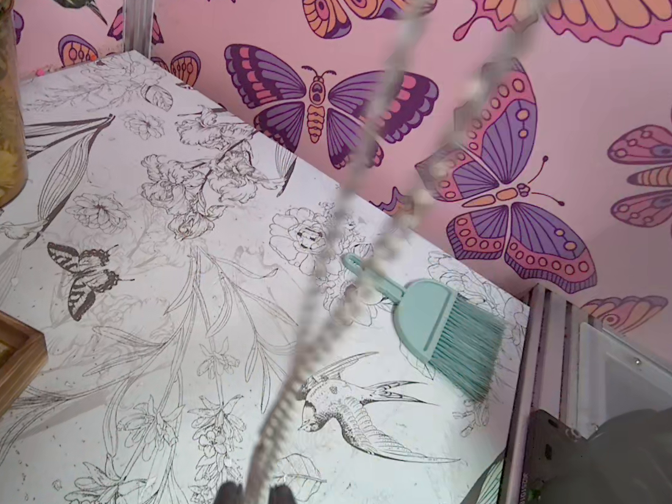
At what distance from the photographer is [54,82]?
0.519m

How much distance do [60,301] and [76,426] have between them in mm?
111

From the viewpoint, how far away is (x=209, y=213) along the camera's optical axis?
0.473m

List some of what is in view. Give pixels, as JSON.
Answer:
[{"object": "silver beaded necklace", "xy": [299, 360]}]

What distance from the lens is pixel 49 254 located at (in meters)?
0.350

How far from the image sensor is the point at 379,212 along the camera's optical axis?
1.992 ft

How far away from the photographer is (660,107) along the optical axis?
491mm

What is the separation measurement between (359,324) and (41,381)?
30.5 centimetres

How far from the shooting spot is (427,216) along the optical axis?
25.46 inches

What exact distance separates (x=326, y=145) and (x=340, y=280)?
0.833ft

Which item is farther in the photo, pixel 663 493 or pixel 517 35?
pixel 517 35

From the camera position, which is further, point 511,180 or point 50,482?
point 511,180

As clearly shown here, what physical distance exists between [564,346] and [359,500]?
347mm

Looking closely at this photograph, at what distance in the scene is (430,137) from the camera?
591 millimetres

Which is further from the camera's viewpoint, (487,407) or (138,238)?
(487,407)

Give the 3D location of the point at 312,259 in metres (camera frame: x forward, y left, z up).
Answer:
(0.489, 0.033, -0.009)

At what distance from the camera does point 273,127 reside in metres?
0.678

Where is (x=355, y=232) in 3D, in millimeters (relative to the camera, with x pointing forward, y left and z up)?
(554, -19, 24)
